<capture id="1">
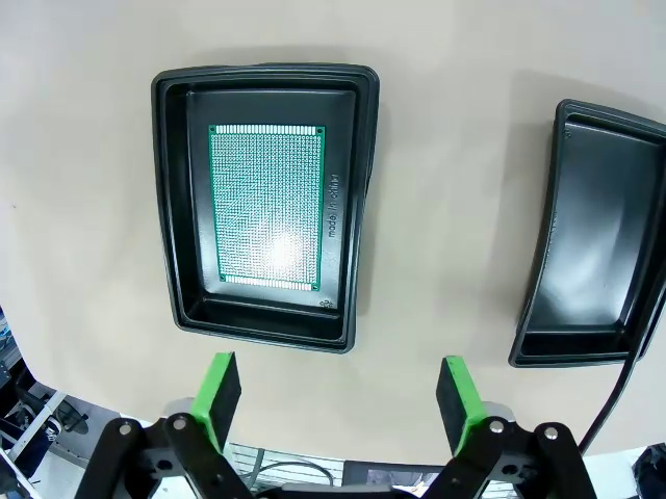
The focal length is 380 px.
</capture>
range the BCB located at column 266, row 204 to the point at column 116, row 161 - 0.13 m
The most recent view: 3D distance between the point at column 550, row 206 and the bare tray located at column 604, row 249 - 0.08 m
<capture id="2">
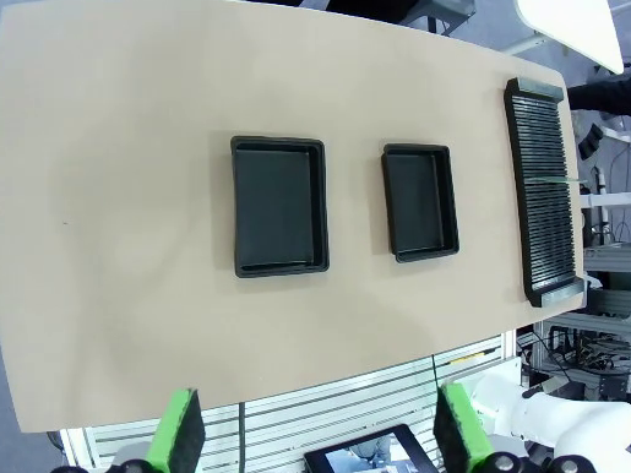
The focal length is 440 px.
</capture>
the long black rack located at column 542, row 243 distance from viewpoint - 0.86 m
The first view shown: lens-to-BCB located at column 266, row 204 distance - 0.25 m
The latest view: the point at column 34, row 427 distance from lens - 0.47 m
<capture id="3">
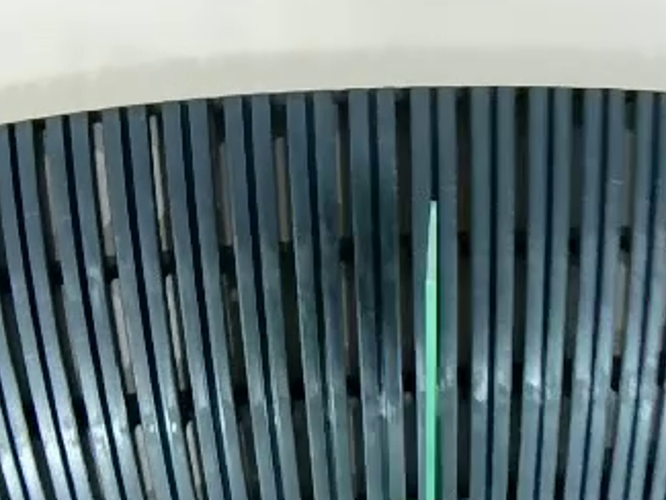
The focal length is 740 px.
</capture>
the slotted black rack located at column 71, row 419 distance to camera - 0.20 m
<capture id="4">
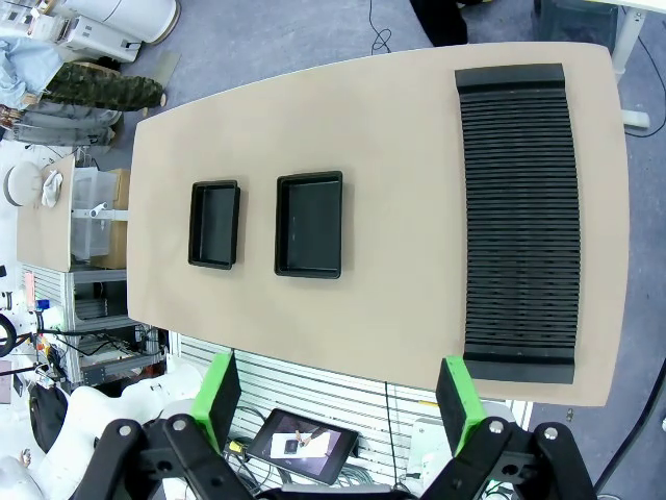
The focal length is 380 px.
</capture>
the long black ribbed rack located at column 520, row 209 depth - 0.51 m
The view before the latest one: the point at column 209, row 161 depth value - 0.19 m
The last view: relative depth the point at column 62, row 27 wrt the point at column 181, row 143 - 0.89 m
